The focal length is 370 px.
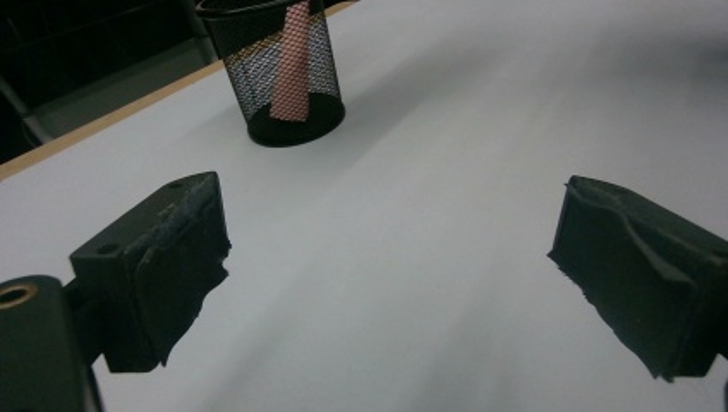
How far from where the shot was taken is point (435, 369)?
140 mm

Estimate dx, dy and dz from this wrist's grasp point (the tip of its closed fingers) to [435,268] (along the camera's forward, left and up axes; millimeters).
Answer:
(65, -24, -24)

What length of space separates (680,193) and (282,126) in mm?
249

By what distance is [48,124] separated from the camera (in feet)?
4.424

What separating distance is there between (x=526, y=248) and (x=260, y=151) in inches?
7.88

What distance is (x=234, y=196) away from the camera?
0.809ft

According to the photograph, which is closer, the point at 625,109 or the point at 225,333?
the point at 225,333

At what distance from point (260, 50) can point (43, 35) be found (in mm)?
1612

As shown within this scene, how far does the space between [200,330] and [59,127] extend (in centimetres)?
163.3

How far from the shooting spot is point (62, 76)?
54.47 inches

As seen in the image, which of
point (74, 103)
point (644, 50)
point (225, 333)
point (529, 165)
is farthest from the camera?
point (74, 103)

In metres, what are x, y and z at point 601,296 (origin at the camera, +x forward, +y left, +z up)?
(0.078, -0.051, -0.019)

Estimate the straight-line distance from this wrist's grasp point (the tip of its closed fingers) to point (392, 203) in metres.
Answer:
0.106

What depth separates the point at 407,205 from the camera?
0.704 ft

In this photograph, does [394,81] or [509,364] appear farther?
[394,81]

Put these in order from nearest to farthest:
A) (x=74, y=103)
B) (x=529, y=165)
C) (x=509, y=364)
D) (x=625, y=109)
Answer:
1. (x=509, y=364)
2. (x=529, y=165)
3. (x=625, y=109)
4. (x=74, y=103)

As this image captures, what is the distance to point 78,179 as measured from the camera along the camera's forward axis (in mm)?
299

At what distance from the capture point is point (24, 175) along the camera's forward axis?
32.0 cm

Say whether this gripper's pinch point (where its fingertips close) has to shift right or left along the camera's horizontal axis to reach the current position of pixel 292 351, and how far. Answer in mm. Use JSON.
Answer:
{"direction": "left", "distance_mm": 40}

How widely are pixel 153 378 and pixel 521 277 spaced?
0.165 meters

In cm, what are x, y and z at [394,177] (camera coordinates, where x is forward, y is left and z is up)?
(23.6, -2.0, 1.7)

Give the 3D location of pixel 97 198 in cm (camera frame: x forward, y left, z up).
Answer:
(27.2, 19.6, 0.5)

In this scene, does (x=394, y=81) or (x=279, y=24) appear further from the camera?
(x=394, y=81)

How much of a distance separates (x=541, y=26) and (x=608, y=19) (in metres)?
0.066

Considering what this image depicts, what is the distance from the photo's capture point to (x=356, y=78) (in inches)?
14.32

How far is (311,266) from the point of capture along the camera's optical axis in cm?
19.0

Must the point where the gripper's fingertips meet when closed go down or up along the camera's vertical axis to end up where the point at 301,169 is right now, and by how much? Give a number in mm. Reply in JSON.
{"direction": "up", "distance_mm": 32}
